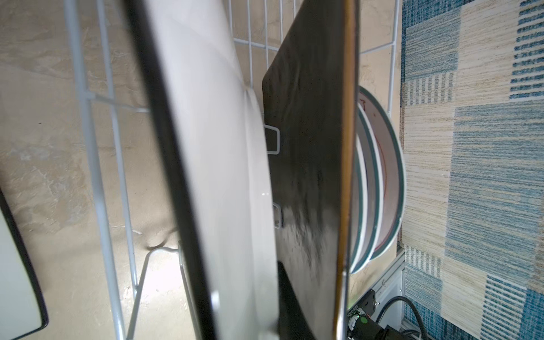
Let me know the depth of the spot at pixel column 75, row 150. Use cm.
Looks like 18.1 cm.
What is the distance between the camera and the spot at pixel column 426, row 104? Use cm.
The spot at pixel column 426, row 104 sits about 52.7 cm away.
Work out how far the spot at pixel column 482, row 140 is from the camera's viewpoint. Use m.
Looks like 0.453 m.
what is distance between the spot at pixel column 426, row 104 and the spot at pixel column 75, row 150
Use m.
roughly 0.738 m
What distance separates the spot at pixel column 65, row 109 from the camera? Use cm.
The spot at pixel column 65, row 109 sits about 17.5 cm away.
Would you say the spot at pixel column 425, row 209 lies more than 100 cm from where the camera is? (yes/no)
No
